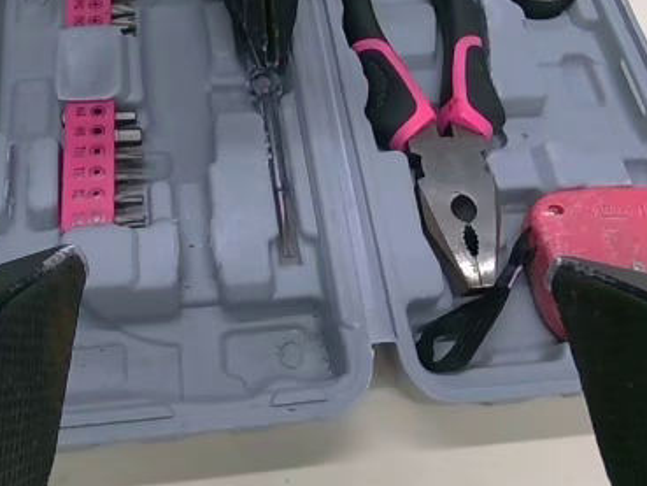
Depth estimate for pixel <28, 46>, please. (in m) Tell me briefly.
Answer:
Depth: 0.235 meters.
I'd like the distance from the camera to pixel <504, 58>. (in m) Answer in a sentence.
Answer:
Pixel <504, 58> sits about 0.251 meters away.
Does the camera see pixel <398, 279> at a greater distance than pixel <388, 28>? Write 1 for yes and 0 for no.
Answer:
0
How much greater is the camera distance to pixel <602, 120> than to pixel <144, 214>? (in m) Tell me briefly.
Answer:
Approximately 0.045 meters.
